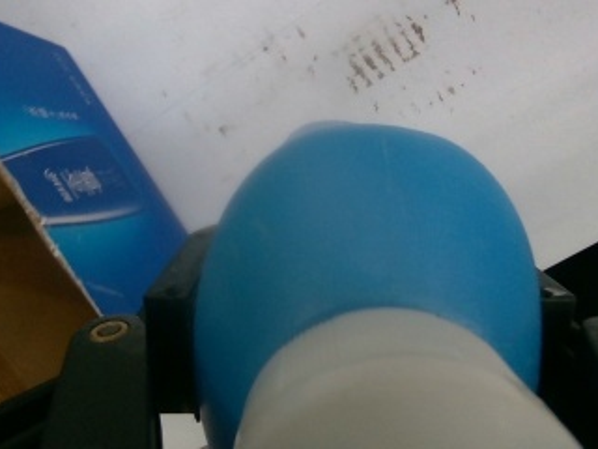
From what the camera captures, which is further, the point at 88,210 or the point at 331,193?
the point at 88,210

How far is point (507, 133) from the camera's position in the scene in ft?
1.13

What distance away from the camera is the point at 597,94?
1.098ft

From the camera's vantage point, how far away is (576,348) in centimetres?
7.2

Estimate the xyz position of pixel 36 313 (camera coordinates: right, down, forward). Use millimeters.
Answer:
(-191, 64, 291)

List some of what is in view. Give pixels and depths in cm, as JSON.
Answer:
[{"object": "bottle", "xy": [369, 253], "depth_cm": 6.6}, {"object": "box", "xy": [14, 232], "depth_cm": 31.2}]

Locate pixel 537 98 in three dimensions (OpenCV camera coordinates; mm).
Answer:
(199, -105, 337)

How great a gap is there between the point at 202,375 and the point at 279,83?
1.001ft

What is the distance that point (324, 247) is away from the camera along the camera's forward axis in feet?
0.22

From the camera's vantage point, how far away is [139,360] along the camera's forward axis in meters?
0.06

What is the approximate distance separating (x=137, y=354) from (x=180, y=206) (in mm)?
318

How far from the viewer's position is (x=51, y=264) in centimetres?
32.9

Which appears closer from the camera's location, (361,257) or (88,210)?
(361,257)

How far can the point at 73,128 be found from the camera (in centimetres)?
28.4

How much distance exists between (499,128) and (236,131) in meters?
0.23

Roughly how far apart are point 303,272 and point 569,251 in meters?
0.39

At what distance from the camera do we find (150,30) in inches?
13.25

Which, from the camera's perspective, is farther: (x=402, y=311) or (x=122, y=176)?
(x=122, y=176)
